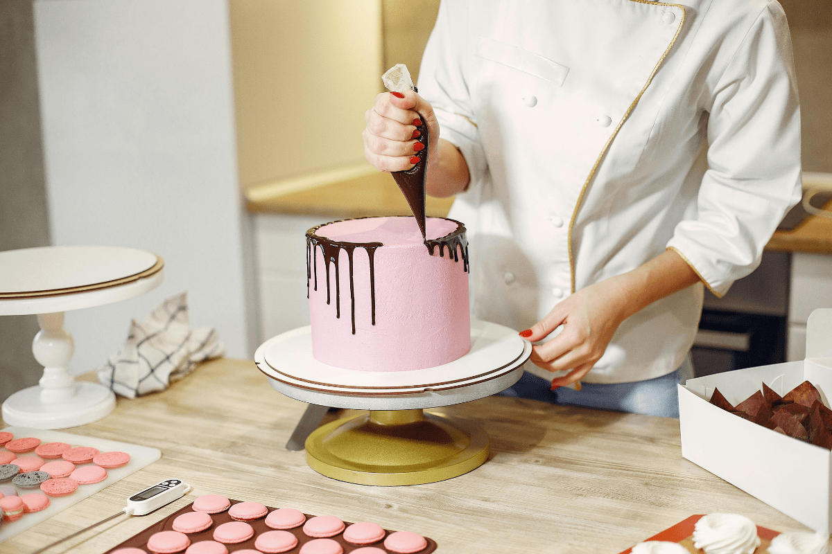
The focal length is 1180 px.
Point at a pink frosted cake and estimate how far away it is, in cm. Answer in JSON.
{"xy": [387, 293], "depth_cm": 125.3}
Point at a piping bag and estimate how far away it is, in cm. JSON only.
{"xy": [416, 171], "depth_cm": 129.3}
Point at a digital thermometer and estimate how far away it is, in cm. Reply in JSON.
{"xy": [155, 496], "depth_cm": 122.9}
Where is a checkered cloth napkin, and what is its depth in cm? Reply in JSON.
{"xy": [159, 350], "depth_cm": 159.2}
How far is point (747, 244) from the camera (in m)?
1.44
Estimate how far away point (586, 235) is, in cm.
152.8
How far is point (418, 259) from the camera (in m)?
1.25
